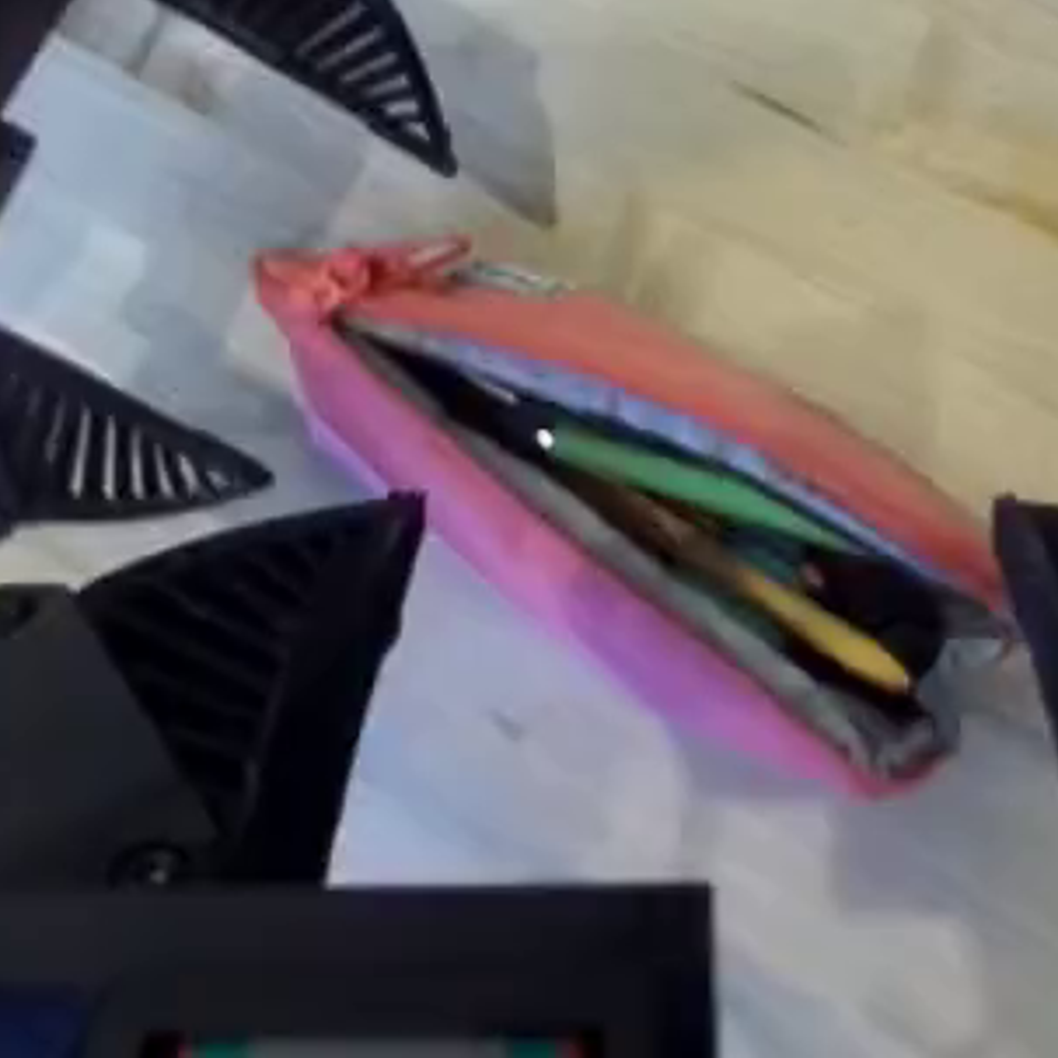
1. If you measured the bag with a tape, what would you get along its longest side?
approximately 20.6 centimeters
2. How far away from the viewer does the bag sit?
approximately 32.0 centimeters
